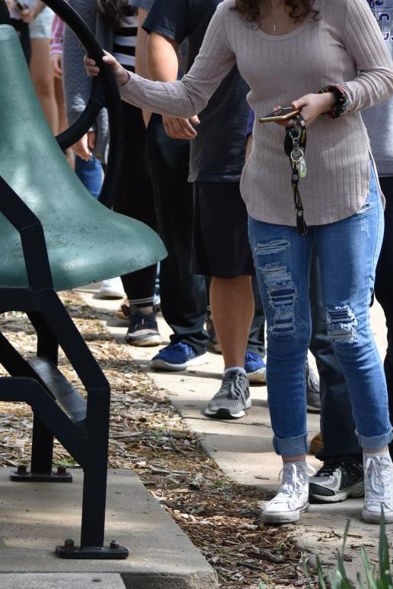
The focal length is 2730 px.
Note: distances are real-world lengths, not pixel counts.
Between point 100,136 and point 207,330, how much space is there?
1018 mm

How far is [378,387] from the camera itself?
295 inches

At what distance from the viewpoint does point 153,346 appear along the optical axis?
11361mm

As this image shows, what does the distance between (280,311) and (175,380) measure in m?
3.06

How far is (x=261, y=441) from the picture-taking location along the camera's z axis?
29.9 ft

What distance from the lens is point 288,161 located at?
7.28 m

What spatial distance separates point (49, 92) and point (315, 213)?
8327mm

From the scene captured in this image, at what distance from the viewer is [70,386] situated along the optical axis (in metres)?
7.06

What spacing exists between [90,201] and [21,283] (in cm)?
58

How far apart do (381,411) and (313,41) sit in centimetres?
106

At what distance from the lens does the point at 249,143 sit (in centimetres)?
911

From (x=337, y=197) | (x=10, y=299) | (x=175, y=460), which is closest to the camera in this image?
(x=10, y=299)

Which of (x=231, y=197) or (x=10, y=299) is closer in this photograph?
(x=10, y=299)

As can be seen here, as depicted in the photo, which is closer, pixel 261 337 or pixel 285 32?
pixel 285 32

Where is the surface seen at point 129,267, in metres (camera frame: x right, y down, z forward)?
(-0.16, -0.06, 6.40)

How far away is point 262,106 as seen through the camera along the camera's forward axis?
24.2ft

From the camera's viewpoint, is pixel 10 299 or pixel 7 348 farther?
pixel 7 348

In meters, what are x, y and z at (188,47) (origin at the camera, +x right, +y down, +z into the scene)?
(-0.03, -0.92, 10.15)

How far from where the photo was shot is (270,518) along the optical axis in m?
7.58

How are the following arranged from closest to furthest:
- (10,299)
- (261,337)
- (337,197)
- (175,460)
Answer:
(10,299), (337,197), (175,460), (261,337)

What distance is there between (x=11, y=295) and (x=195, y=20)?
3.86m

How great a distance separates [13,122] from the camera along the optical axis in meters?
6.53

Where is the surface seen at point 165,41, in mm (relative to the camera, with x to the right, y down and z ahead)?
(-111, -899, 9682)
